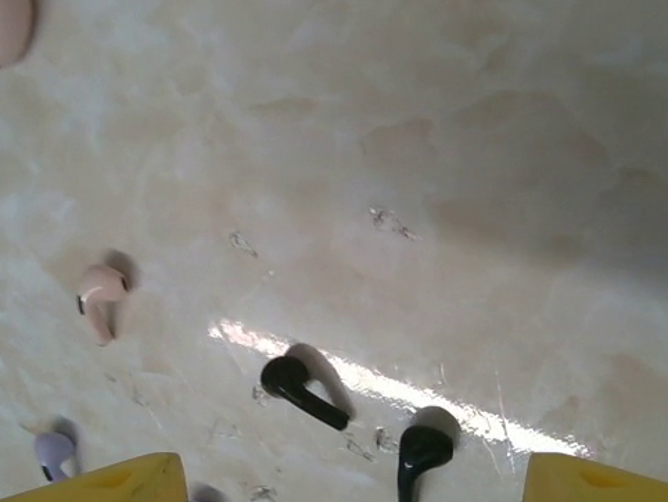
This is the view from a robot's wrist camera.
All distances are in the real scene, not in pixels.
**How far is point column 58, row 121 to point column 7, row 189?**
40 mm

**How far is point column 214, row 486 to point column 519, row 187?**
154 mm

**How far is point column 664, row 144 to point column 93, row 225?**
190 mm

**Find the distance between point column 58, row 121 and the camera.**
208 mm

**Tell me which of point column 214, row 486 and point column 519, row 187 is more distant from the lens.**
Point column 214, row 486

**Is point column 93, row 225 nearer to the camera than point column 392, row 340, or the other way round?**
Point column 392, row 340

